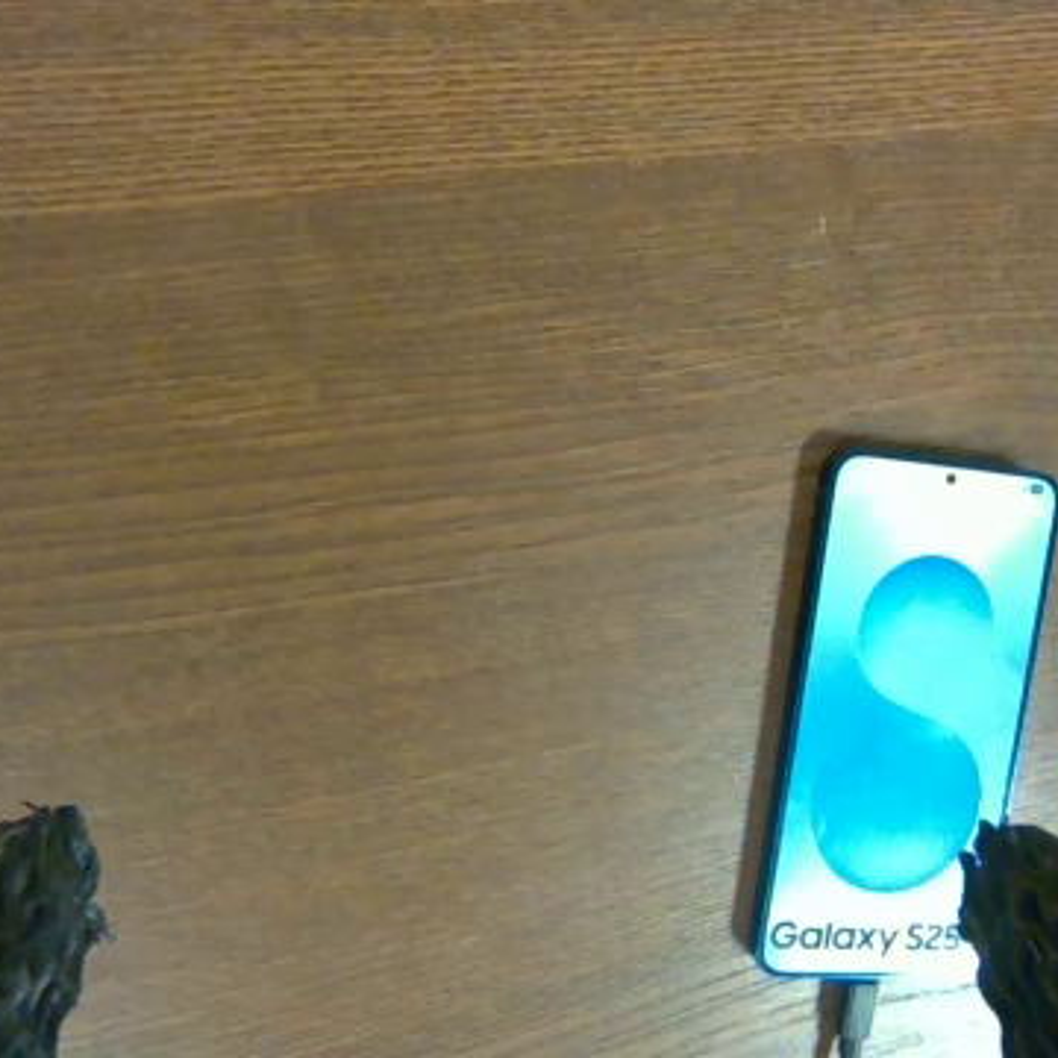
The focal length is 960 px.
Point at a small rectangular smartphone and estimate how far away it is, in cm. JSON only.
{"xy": [933, 553], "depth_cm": 27.9}
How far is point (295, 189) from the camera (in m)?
0.24
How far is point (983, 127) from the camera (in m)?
0.28
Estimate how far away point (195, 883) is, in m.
0.25
